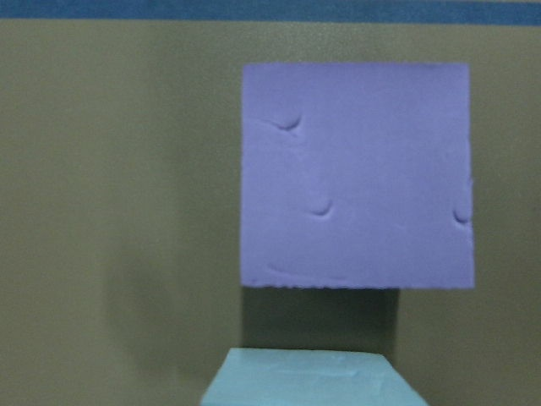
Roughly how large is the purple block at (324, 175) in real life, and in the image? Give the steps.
True size ≈ 6.0 cm
Edges: (242, 175), (470, 175)
Apparent size = 470 - 242 = 228 px
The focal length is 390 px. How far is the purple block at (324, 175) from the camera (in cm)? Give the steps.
Depth = focal length × true size / apparent size = 390 × 6.0 / 228 = 10.3 cm
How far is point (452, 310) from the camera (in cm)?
16.1
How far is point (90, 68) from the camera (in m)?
0.168
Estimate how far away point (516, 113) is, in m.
0.163
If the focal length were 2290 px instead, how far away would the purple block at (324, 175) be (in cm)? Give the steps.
Depth = focal length × true size / apparent size = 2290 × 6.0 / 228 = 60.3 cm
